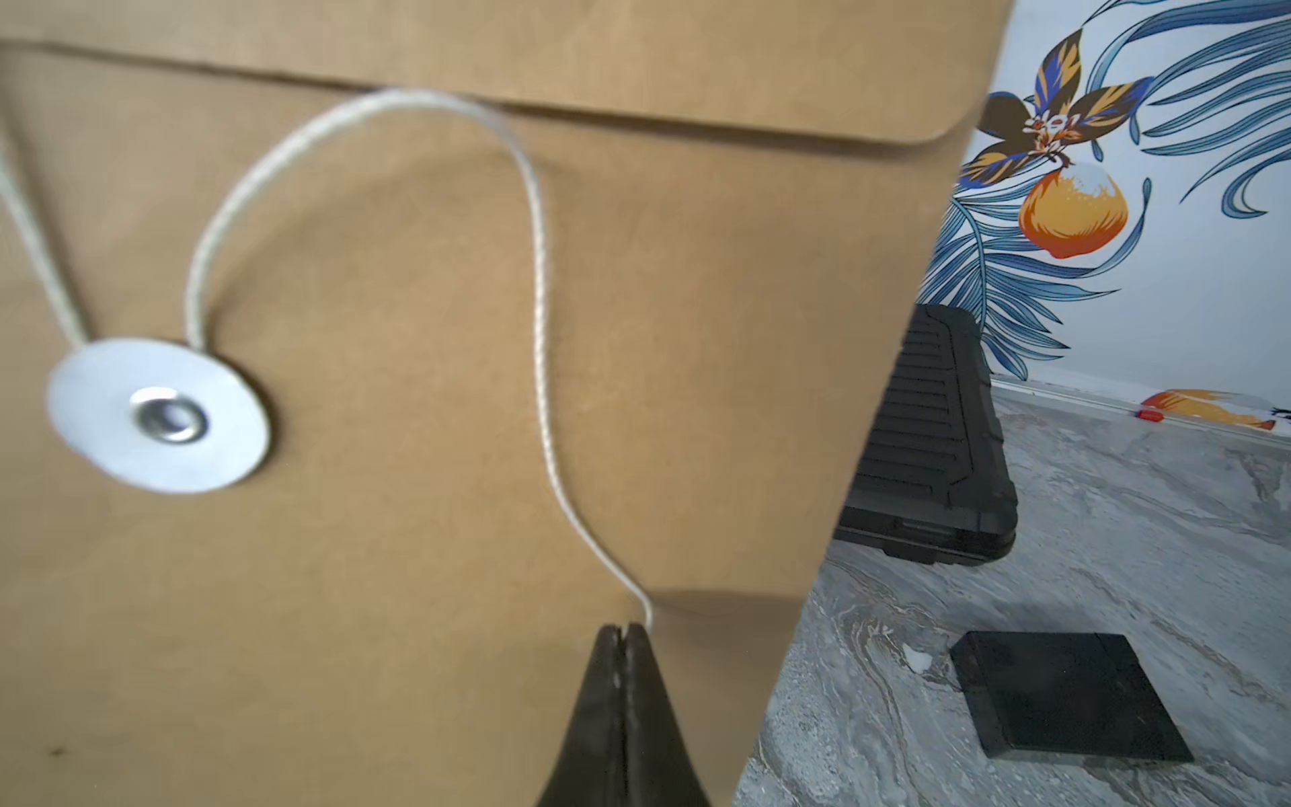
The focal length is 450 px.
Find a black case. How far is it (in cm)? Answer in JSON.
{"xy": [937, 446], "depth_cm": 41.7}
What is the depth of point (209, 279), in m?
0.067
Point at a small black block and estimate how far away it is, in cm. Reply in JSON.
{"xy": [1070, 692], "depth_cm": 31.8}
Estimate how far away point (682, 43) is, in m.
0.046
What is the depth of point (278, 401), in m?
0.077
